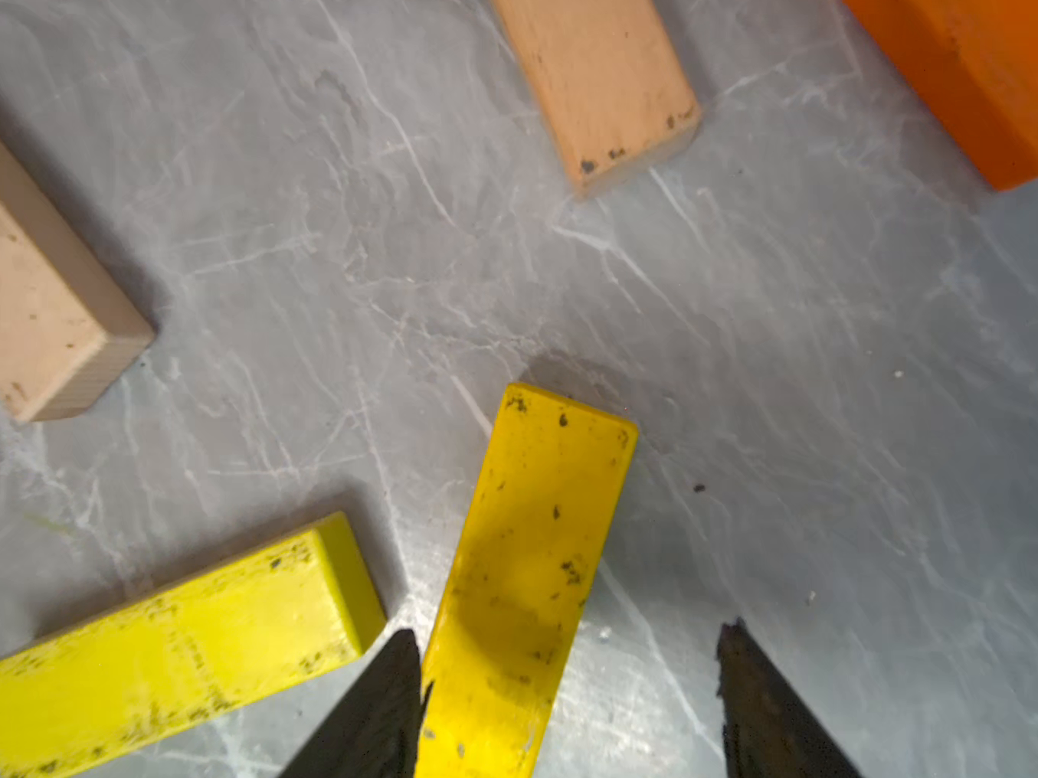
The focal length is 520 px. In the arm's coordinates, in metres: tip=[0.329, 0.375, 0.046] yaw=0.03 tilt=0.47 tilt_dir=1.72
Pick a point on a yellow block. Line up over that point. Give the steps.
Yellow block: at (528, 592)
Where the gripper would land: (579, 621)
Error right in the image: about -0.011 m
Error up in the image: about 0.006 m
Image right, in the arm's axes = (cos(yaw), sin(yaw)) = (cos(0.03), sin(0.03)) = (1.000, 0.030)
Image up, in the arm's axes = (-sin(yaw), cos(yaw)) = (-0.030, 1.000)
Move = error right * image right + error up * image up = -0.011 * (1.000, 0.030) + 0.006 * (-0.030, 1.000) = (-0.011, 0.006) m
Target = tip + move = (0.329, 0.375) + (-0.011, 0.006) = (0.318, 0.381) m
Distance to move = sqrt((-0.011)^2 + 0.006^2) = 0.013 m
Lined up before the move (within 0.02 m)? 0.013 < 0.02, so yes
